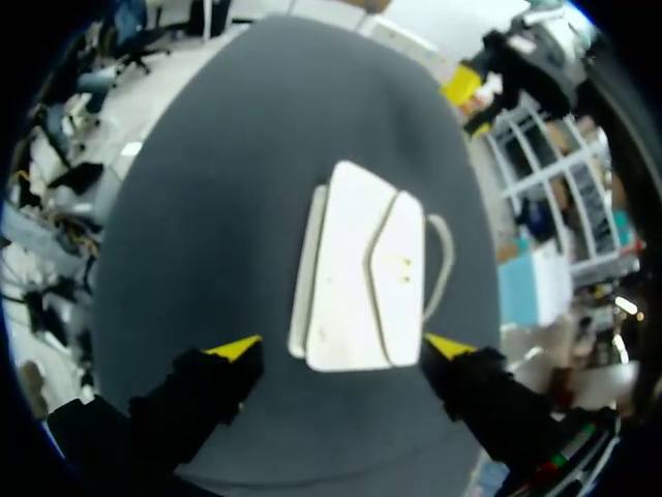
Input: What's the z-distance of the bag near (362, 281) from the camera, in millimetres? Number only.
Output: 197
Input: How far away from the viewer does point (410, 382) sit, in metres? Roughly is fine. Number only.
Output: 0.26
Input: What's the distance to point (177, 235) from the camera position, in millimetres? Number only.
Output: 186
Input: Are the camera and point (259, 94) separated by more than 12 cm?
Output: Yep.
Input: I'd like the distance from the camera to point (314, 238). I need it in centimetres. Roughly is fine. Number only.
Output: 24
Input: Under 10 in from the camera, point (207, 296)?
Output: Yep.
